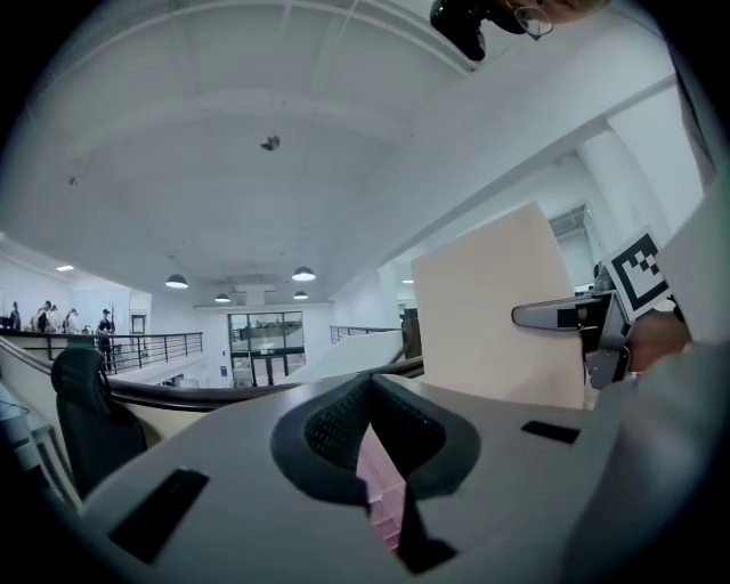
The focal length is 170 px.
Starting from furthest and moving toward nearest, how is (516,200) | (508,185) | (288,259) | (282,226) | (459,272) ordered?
1. (288,259)
2. (282,226)
3. (516,200)
4. (508,185)
5. (459,272)

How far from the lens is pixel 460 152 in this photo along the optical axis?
1.314 meters

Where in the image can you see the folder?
(489, 325)

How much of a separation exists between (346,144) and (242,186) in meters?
1.967

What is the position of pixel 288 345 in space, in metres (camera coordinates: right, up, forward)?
(-3.078, -2.134, 6.128)

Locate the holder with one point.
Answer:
(374, 473)

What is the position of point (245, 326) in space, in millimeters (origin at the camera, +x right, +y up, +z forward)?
(-4771, -1448, 5842)

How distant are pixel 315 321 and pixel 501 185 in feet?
21.253

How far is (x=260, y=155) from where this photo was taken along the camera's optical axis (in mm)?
1952

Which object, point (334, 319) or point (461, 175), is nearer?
point (461, 175)

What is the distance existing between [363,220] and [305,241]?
1.977 m

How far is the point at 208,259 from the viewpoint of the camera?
4.229 meters

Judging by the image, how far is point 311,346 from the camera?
6.272 meters

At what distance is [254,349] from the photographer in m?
5.883

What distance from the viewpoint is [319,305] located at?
21.157 ft

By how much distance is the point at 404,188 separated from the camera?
216.0cm

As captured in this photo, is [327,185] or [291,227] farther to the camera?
[291,227]

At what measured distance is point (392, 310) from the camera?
3.581m

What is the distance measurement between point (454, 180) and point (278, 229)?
3898 millimetres
